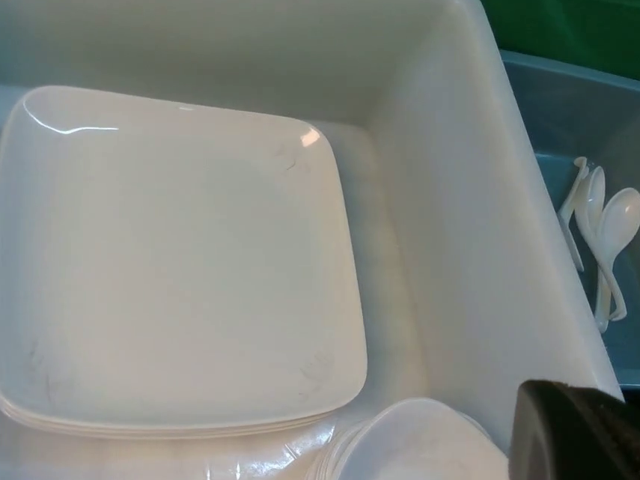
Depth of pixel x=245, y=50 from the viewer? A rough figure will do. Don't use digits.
Fifty-two centimetres.
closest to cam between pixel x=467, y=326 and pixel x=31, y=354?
Pixel x=31, y=354.
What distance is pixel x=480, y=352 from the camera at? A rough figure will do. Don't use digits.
Forty-six centimetres.
